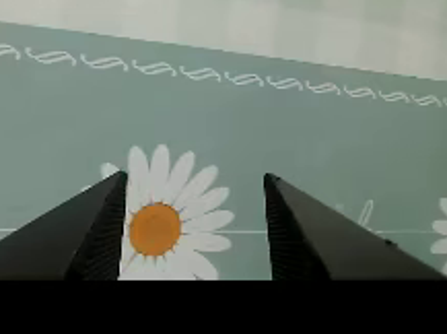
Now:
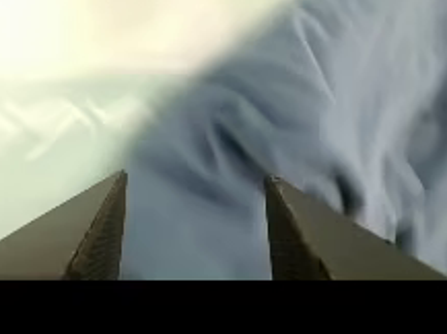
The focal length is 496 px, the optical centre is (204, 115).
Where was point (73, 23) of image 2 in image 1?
[159, 7]
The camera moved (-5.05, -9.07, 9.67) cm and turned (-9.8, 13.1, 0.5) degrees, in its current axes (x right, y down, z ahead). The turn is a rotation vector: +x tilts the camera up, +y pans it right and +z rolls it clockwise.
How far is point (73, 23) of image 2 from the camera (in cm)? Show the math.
Same point in image 1: (159, 7)
Lens distortion: small
Corrected for the turn = (159, 7) rotated by (9.8, -13.1, -0.5) degrees = (32, -94)
Parallax in y = -94 - 23 = -117 px
Pixels from centre = -94 - 115 = -209 px
Depth = (focal length · move down - pixels from centre · move ahead) / parallax = (496 · (-9.07) - (-209) · 9.67) / (-117) = (-4498.72 - (-2021.03)) / (-117) = -2477.69 / (-117) = 21.2 cm
